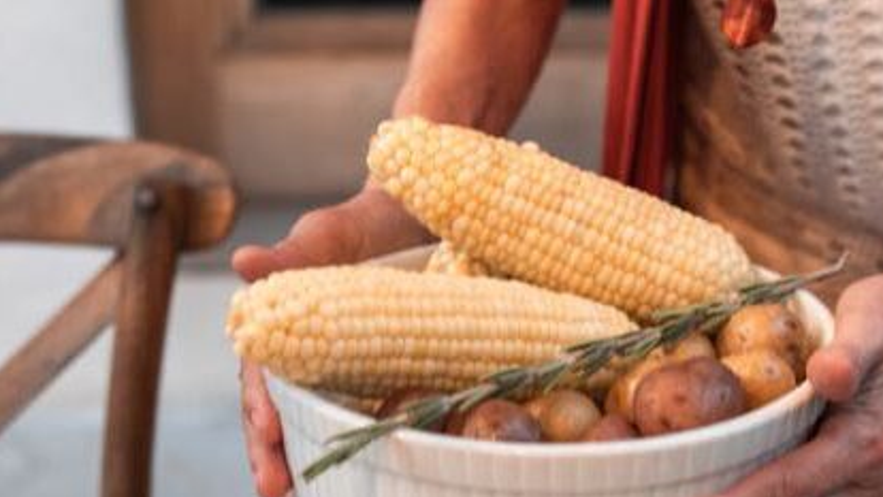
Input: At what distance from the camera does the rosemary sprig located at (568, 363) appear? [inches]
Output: 43.1 inches
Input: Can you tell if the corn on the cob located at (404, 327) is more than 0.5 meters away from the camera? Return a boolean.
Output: true
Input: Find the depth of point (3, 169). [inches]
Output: 66.7 inches
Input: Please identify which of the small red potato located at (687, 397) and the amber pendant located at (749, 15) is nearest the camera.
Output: the small red potato
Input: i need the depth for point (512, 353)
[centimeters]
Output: 112.4 centimeters
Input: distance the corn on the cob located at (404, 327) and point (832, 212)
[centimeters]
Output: 48.4 centimeters
